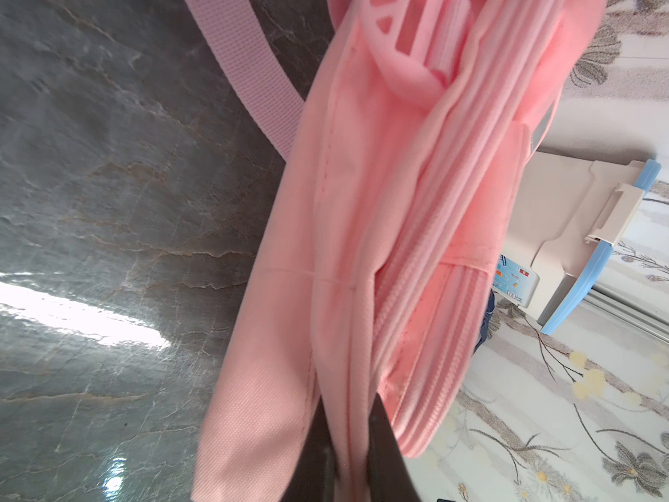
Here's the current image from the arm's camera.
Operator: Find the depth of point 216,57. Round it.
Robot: 5 inches
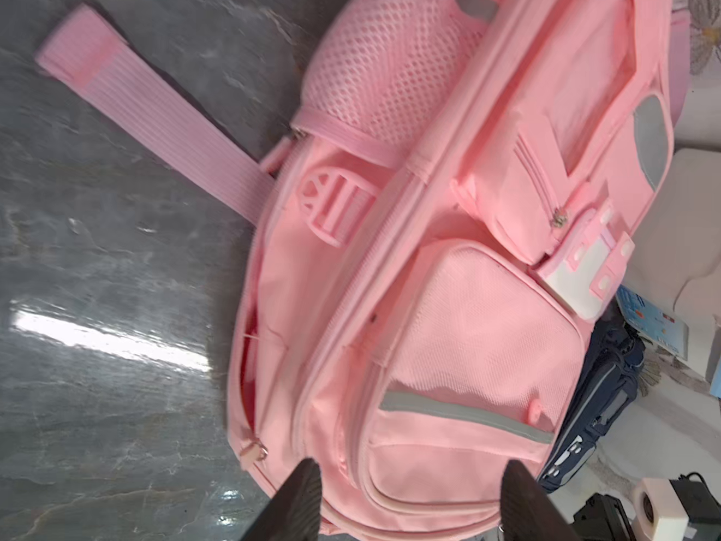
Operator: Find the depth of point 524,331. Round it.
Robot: 9 inches
